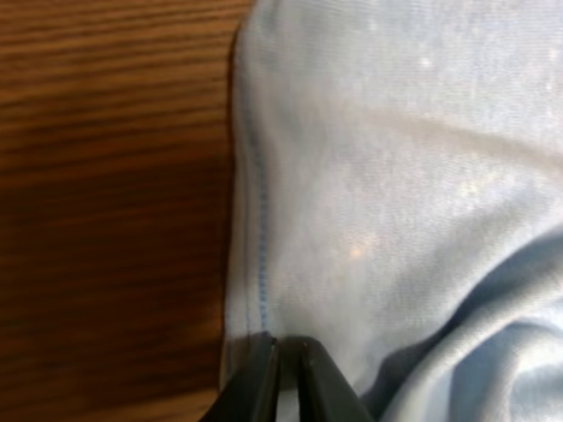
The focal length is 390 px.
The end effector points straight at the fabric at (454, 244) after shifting 4.1 cm right and 2.4 cm up.
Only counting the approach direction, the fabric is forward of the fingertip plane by 1.3 cm.
